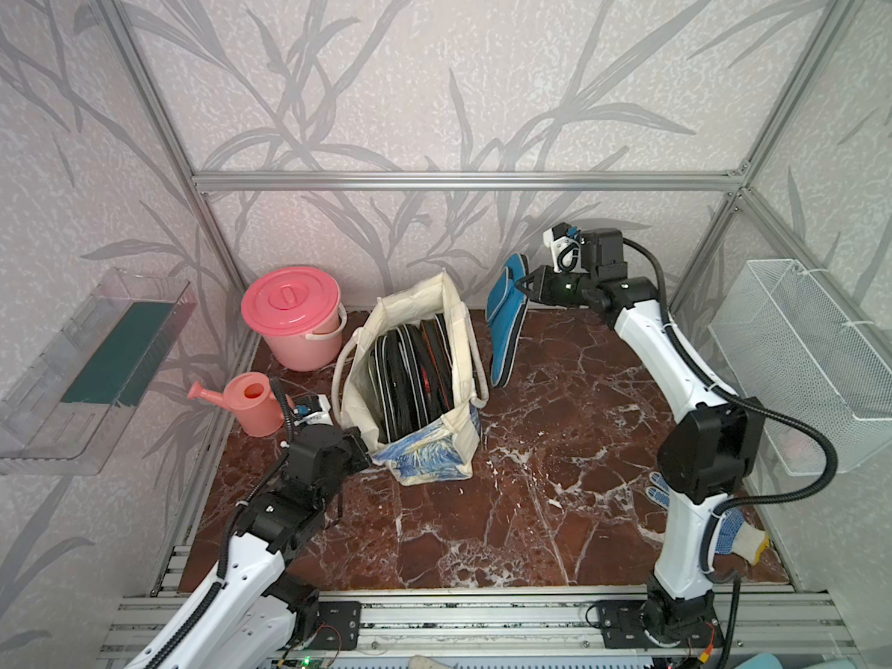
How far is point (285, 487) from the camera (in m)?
0.593
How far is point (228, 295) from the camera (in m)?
1.163
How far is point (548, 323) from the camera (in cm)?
120.7
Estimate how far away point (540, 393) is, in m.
1.060
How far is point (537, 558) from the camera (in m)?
0.825
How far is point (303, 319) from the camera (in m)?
0.960
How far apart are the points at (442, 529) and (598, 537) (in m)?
0.299
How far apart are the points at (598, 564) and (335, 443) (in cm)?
55.5
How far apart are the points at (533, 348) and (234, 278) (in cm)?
79.5
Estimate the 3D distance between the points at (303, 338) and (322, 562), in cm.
44.5
